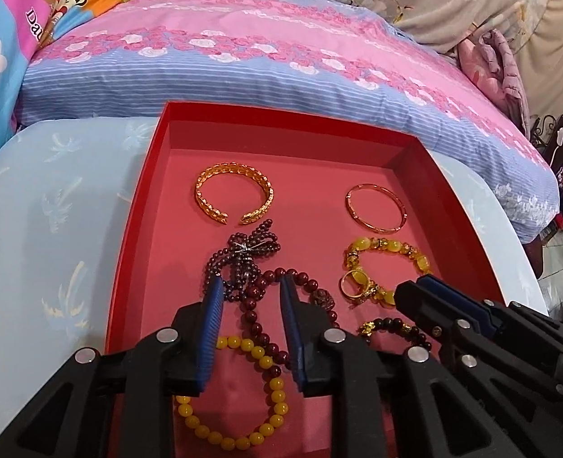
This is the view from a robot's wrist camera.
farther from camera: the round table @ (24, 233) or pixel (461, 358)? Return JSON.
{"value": "round table @ (24, 233)"}
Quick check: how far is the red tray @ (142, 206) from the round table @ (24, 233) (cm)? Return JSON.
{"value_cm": 11.4}
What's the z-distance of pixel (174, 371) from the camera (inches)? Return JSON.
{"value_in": 2.6}
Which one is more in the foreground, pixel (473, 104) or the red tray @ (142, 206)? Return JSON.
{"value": "red tray @ (142, 206)"}
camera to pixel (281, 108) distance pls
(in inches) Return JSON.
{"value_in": 12.1}
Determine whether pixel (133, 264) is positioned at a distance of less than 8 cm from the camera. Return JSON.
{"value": false}
